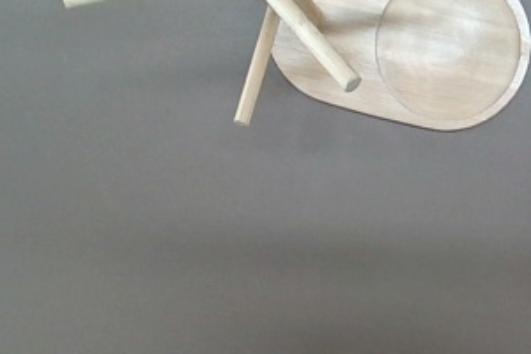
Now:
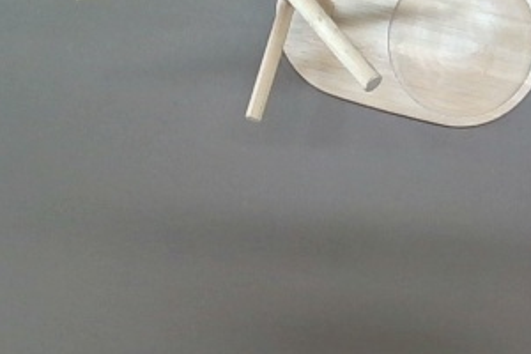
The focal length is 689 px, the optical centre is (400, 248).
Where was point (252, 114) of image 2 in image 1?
[240, 118]
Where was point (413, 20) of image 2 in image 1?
[399, 26]
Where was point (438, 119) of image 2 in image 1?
[425, 123]
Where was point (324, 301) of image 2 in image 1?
[317, 304]
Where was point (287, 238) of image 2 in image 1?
[280, 241]
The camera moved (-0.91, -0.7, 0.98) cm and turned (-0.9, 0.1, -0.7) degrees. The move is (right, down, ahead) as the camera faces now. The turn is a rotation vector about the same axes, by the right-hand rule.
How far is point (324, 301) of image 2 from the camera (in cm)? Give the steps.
Match in image 1: (317, 304)
Lens distortion: small
With the camera's turn undone = (317, 304) rotated by (0.9, -0.1, 0.7) degrees = (315, 292)
Shift in x = 315 - 324 = -9 px, too small to triangulate
Depth by eye ≈ 60.0 cm
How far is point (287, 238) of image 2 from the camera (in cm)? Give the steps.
Match in image 1: (280, 241)
Lens distortion: small
With the camera's turn undone = (280, 241) rotated by (0.9, -0.1, 0.7) degrees = (279, 229)
Shift in y = 229 - 238 = -9 px, too small to triangulate
Depth by eye ≈ 58.7 cm
